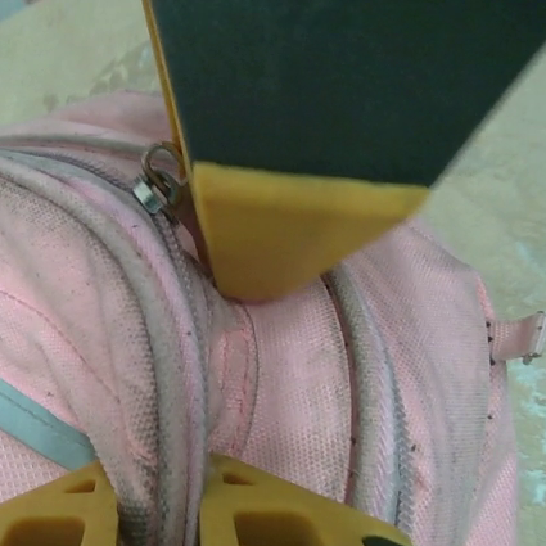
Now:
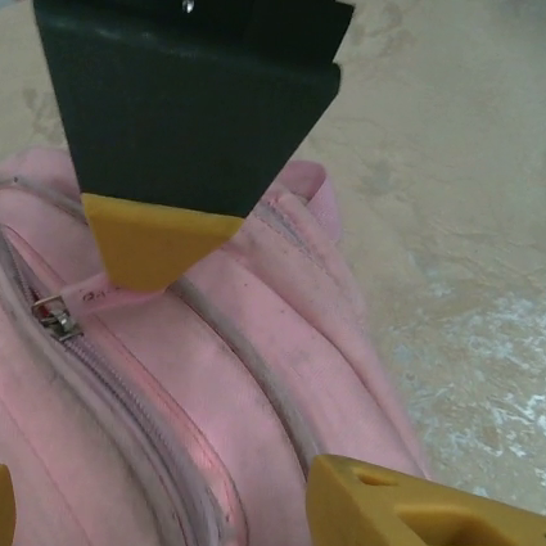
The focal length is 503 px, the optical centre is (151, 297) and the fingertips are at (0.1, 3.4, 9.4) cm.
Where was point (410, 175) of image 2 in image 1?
[509, 146]
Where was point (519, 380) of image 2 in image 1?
out of view
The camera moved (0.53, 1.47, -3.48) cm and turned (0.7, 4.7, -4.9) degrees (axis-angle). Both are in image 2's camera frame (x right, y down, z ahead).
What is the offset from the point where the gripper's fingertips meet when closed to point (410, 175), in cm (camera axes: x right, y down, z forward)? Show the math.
Same point in image 1: (509, 146)
Lens distortion: small
Without the rotation = (509, 146) rotated by (-0.7, -4.7, 4.9) degrees = (460, 188)
Shift in x = 460 - 410 = 50 px
Pixels from centre = 460 - 151 = 309 px
Depth = (focal length * move right - pixels from centre * move ahead) / shift = (503 * 0.53 - 309 * (-3.48)) / 50 = (266.59 - (-1075.32)) / 50 = 1341.91 / 50 = 26.8 cm
Right of the camera ≈ 14.0 cm
Down from the camera ≈ -6.6 cm
From the fingertips = (right, down, depth) - fingertips = (14.0, -6.6, 26.8) - (0.1, 3.4, 9.4) = (13.9, -10.0, 17.4) cm
Between the fingers? no
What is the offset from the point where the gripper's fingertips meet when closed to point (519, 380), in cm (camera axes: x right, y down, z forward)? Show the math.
Same point in image 1: out of view, so can't triangulate
Depth by eye ≈ 20.5 cm
Right of the camera ≈ 15.2 cm
Down from the camera ≈ 3.5 cm
From the fingertips = (right, down, depth) - fingertips = (15.2, 3.5, 20.5) - (0.1, 3.4, 9.4) = (15.1, 0.1, 11.1) cm
Between the fingers? no
